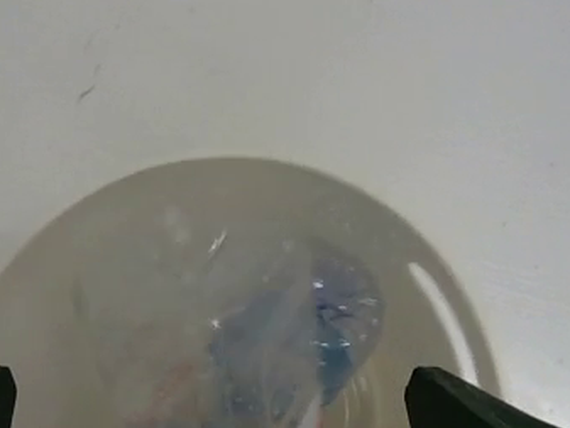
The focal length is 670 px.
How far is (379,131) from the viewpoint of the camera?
1.598 ft

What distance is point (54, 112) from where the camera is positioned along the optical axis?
19.67 inches

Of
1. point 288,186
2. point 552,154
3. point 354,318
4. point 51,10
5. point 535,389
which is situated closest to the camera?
point 288,186

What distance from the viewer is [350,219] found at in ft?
0.799

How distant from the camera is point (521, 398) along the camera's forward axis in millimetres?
437

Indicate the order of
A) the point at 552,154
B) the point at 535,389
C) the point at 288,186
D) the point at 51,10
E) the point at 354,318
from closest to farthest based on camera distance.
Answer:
the point at 288,186 < the point at 354,318 < the point at 535,389 < the point at 552,154 < the point at 51,10

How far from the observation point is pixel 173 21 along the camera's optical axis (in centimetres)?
51.4

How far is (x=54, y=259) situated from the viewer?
25.3 cm

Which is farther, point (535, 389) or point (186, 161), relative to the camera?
point (535, 389)

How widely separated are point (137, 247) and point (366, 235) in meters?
0.089

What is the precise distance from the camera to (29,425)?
247mm

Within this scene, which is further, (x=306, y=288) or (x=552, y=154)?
(x=552, y=154)

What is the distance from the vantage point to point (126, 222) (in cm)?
25.8

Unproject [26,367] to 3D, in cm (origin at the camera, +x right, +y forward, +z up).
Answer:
(-10.3, 25.1, -6.1)

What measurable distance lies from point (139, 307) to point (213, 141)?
0.235 m

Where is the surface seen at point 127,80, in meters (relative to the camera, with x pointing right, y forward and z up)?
(-0.119, 0.504, 0.100)

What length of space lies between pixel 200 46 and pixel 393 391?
0.323 m

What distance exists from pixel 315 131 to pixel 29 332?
0.286 m

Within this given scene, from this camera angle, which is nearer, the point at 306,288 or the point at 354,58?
the point at 306,288

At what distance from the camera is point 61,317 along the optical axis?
0.261m

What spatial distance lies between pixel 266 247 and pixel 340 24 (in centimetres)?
29.1

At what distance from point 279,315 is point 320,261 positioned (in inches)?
1.13

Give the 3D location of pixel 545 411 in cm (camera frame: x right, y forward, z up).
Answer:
(16.8, 43.6, -12.9)
